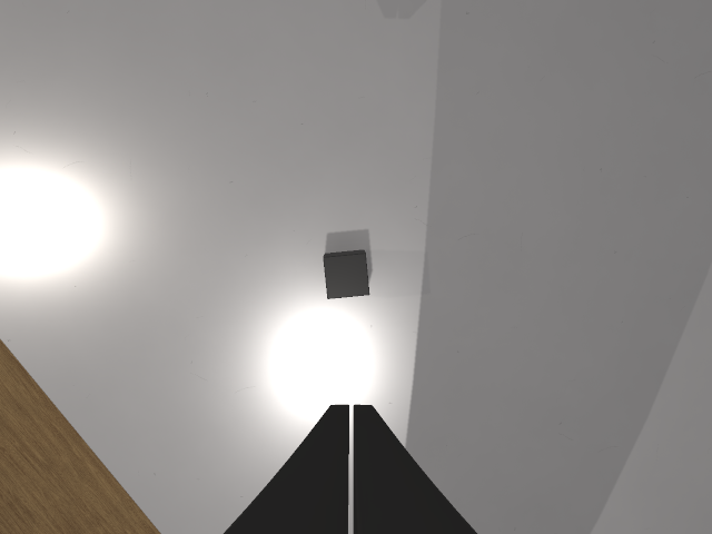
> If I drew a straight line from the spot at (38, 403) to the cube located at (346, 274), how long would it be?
The distance is about 143.5 cm.
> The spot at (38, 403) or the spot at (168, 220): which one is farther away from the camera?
Farther: the spot at (38, 403)
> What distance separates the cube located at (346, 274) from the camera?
Somewhere near 35.2 cm.
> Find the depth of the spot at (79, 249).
About 37.8 cm from the camera.
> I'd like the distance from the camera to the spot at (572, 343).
39.8 cm from the camera.
